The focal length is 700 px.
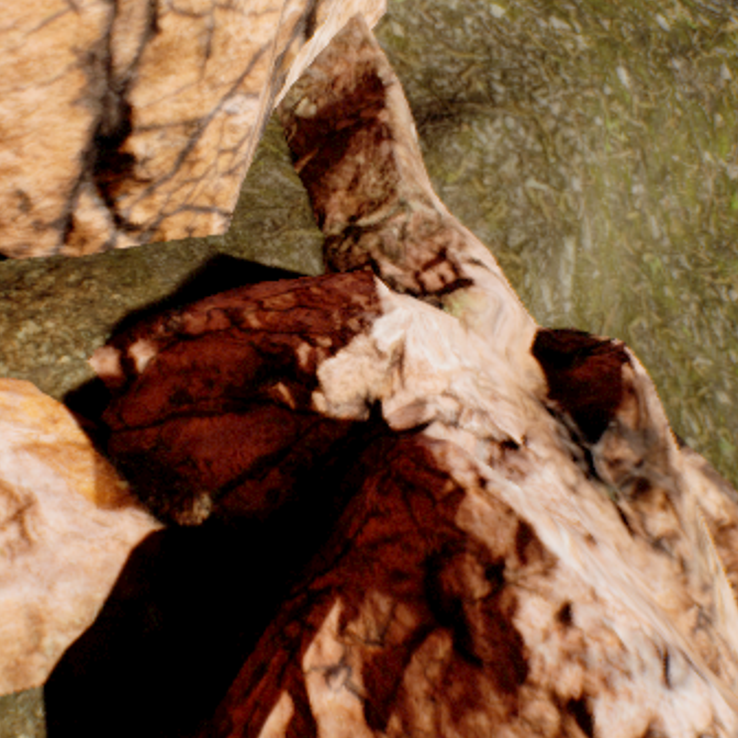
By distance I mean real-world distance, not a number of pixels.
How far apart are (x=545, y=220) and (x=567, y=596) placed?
17030 millimetres

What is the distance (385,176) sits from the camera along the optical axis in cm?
2165

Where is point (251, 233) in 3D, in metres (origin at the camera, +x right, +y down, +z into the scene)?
(-3.49, -4.00, 20.03)

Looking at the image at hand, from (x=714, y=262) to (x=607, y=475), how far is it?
19575 millimetres

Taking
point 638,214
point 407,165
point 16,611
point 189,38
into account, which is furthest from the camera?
point 638,214

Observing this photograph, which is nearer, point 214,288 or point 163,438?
point 163,438

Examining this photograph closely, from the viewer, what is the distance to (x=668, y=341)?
30.1m

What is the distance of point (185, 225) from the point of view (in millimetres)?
18321

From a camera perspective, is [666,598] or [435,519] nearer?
[435,519]

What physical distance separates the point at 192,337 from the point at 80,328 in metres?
2.53

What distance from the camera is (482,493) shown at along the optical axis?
39.6 feet

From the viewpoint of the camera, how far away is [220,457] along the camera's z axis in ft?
45.3

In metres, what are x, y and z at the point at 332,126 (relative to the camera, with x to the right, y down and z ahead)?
(-1.28, -8.28, 23.05)

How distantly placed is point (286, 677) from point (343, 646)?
1.01 metres

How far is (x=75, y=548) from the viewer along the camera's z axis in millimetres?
12586

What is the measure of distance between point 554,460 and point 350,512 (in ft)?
25.6

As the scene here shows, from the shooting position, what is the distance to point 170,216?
57.7 feet

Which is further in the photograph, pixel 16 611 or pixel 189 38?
pixel 189 38

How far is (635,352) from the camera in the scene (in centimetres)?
2833

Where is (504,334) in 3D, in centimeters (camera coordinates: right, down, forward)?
(398, -113, 2162)

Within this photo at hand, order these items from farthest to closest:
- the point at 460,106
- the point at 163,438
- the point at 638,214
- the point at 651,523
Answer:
the point at 638,214, the point at 460,106, the point at 651,523, the point at 163,438

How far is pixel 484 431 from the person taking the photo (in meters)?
17.4

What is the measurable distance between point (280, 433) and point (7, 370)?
19.2ft
